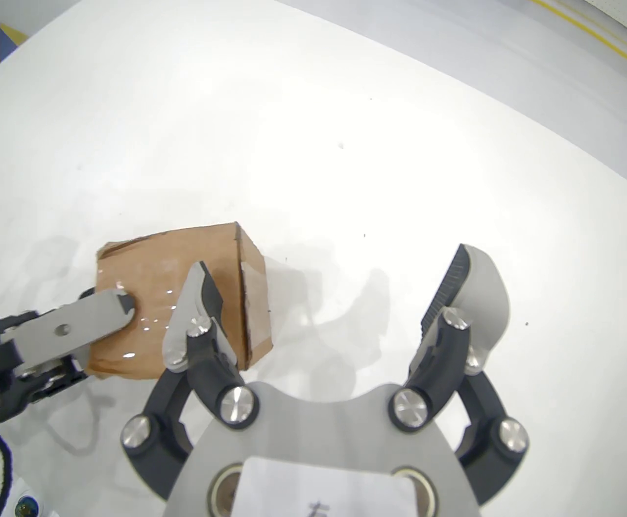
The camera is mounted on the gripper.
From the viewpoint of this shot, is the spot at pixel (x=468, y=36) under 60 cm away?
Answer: No
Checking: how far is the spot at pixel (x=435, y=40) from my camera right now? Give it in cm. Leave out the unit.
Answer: 138.6
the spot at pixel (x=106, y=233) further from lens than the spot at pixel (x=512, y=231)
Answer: No
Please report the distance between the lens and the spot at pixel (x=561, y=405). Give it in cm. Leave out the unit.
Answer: 19.7
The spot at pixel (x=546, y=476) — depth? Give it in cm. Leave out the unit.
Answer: 17.8
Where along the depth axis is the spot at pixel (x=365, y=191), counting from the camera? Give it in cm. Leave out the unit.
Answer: 24.5
